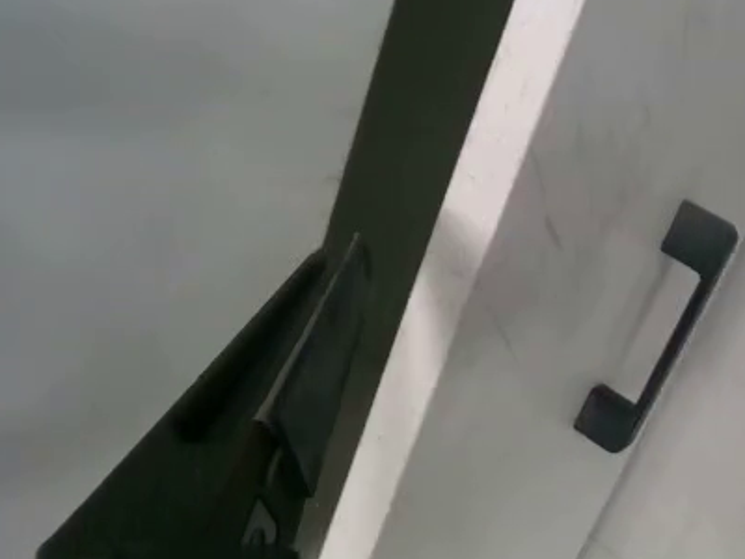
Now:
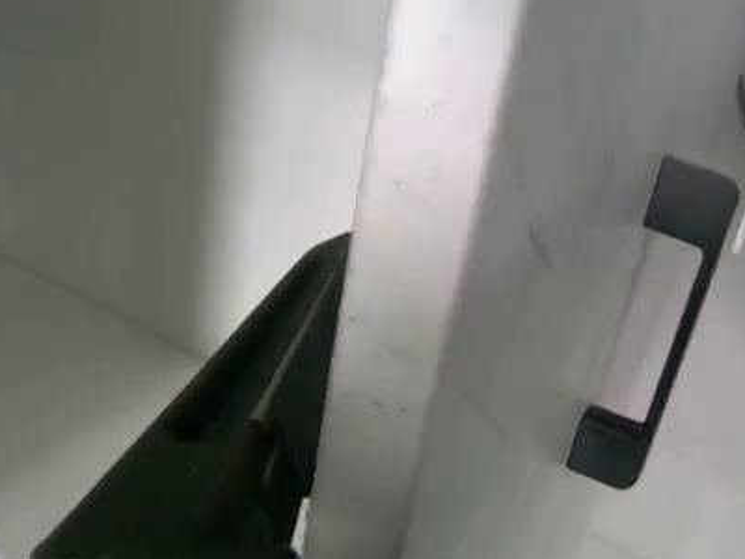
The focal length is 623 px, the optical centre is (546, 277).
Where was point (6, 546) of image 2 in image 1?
out of view
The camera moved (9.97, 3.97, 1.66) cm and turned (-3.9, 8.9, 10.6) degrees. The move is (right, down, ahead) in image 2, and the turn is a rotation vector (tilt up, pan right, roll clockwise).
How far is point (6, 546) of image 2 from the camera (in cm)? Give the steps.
Same point in image 1: out of view, so can't triangulate
Depth: about 22.8 cm
